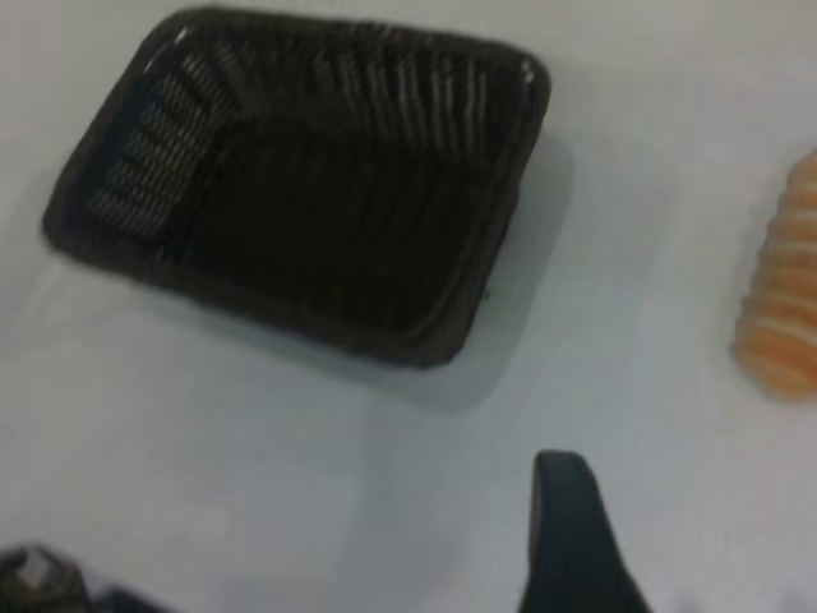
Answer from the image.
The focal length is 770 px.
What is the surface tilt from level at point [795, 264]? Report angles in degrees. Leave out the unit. 19
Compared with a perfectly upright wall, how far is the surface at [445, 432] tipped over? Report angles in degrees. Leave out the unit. 90
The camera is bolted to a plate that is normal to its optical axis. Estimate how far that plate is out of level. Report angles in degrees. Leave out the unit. 30
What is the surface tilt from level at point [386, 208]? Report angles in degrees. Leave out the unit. 1
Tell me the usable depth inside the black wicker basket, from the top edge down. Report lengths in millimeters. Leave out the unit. 104
